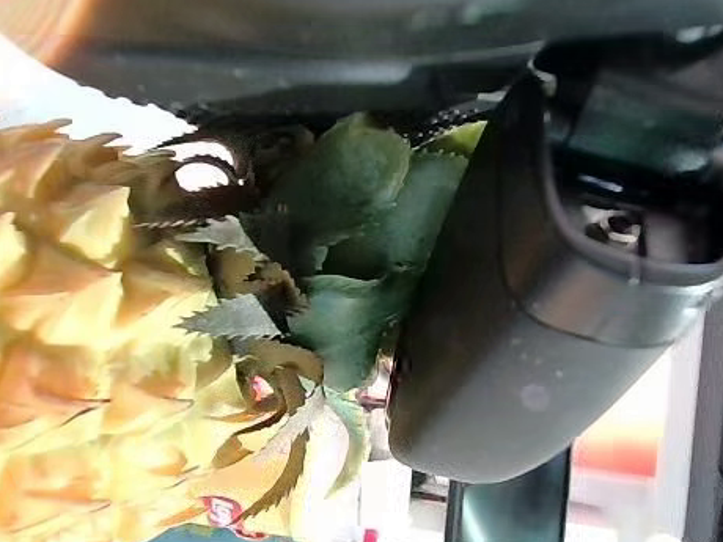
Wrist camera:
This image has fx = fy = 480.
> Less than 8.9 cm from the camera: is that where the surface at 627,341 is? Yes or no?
yes
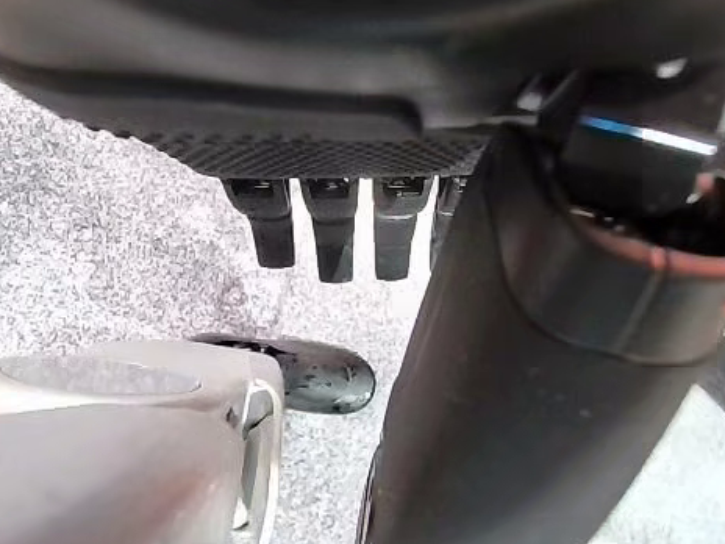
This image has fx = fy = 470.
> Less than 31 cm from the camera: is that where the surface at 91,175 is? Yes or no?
no
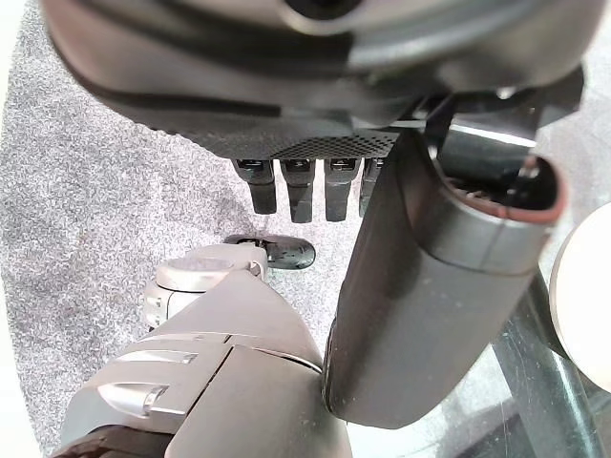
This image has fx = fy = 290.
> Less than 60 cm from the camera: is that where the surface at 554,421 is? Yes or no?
yes
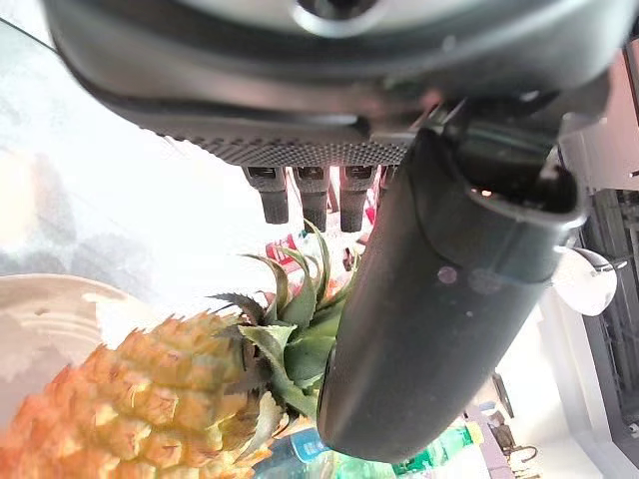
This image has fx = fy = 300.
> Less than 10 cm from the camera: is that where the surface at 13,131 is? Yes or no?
no
